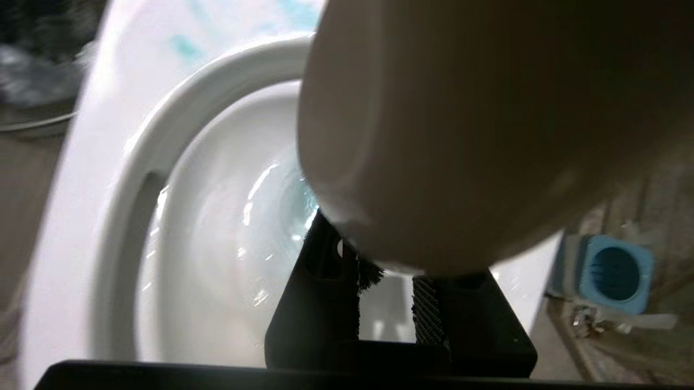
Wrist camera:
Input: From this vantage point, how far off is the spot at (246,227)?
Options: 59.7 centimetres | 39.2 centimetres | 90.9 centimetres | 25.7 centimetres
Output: 39.2 centimetres
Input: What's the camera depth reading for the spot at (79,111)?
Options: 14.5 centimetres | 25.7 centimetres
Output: 25.7 centimetres
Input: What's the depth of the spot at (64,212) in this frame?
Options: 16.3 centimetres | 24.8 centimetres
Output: 24.8 centimetres
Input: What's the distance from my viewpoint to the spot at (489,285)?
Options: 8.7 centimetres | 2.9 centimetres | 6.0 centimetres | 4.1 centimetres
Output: 8.7 centimetres
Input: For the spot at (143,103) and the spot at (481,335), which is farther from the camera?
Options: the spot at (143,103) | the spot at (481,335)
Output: the spot at (143,103)
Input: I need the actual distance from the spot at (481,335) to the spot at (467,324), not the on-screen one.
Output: 0.4 centimetres
